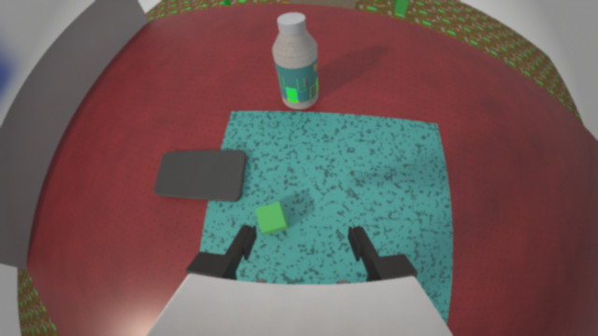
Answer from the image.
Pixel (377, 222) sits 23 centimetres from the camera.
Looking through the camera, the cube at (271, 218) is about 21 centimetres away.
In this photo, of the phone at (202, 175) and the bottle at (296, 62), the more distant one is the phone.
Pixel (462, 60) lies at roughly 33 centimetres from the camera.
